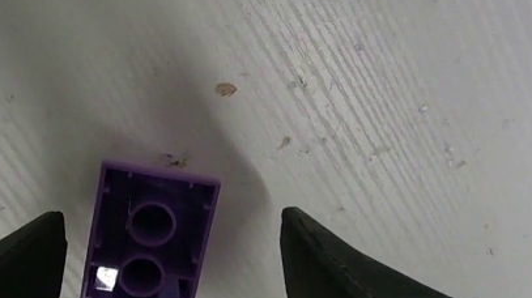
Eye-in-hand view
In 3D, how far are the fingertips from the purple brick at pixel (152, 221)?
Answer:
0.009 m
